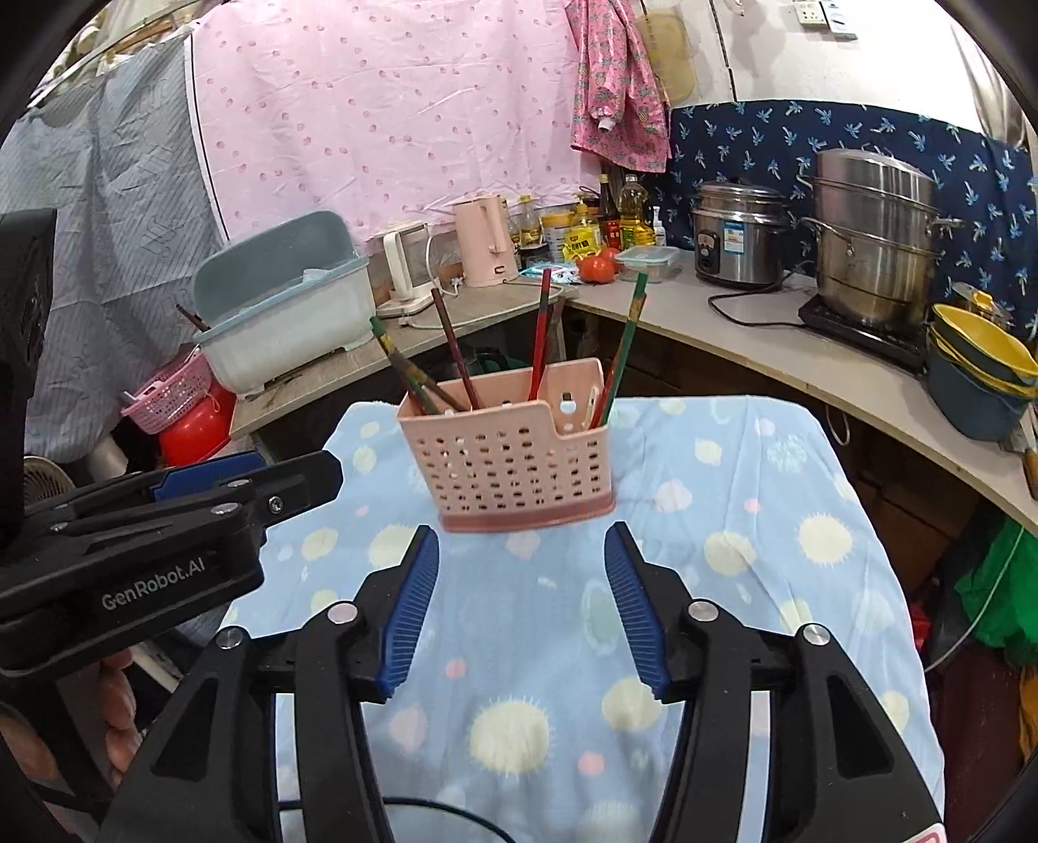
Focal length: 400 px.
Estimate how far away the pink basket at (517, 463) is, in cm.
37.3
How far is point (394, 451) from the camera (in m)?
0.541
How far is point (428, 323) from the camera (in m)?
0.832
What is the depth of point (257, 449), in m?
0.687
